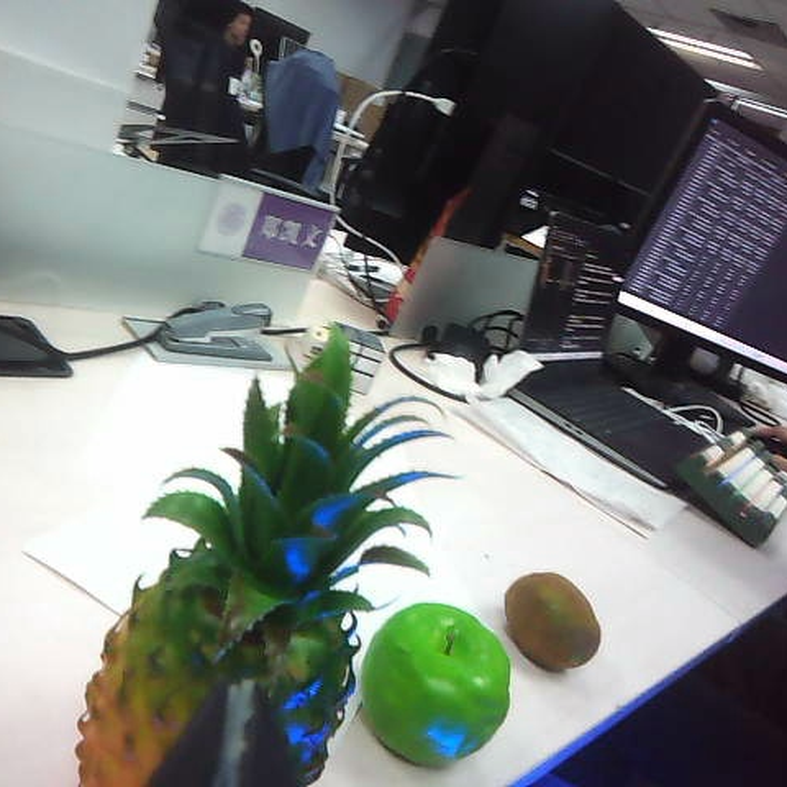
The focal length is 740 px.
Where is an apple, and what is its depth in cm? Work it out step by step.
Location: (433, 681)
Edge pixels: (379, 740), (487, 627)
Size in pixels = sqrt((487 - 379)^2 + (740 - 627)^2) = 156 px
Physical size ≈ 8.3 cm
Distance = focal length * physical size / size in pixels = 740 * 8.3 / 156 = 39.4 cm
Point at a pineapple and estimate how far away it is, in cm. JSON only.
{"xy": [246, 625], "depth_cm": 23.2}
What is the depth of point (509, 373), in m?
1.024
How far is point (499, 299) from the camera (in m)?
1.248
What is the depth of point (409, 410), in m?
0.884
